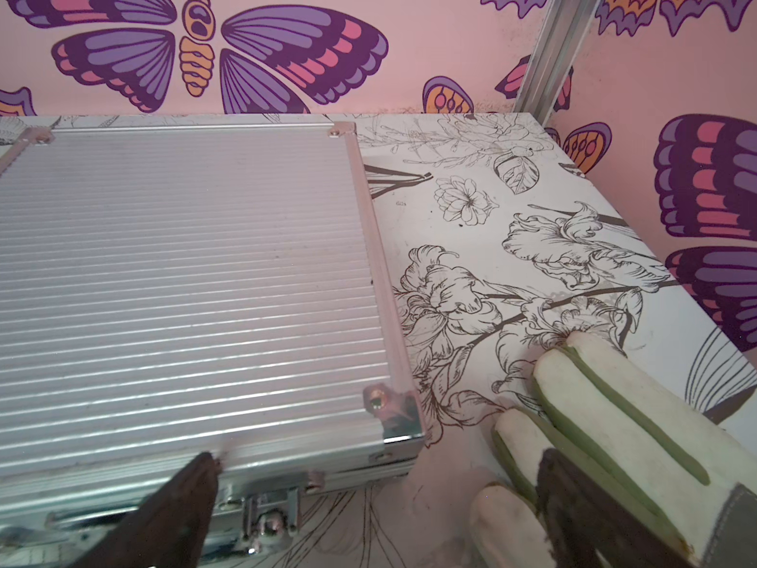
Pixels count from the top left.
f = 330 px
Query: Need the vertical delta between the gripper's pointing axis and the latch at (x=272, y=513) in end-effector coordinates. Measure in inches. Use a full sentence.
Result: In the end effector's frame, the latch at (x=272, y=513)'s up/down displacement from the approach line is 1.1 in down.
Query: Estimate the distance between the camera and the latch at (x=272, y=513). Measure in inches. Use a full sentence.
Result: Judging by eye, the latch at (x=272, y=513) is 4.4 in from the camera.
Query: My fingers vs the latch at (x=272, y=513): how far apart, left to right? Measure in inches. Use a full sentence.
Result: The off-center distance of the latch at (x=272, y=513) from the gripper centerline is 1.4 in left.
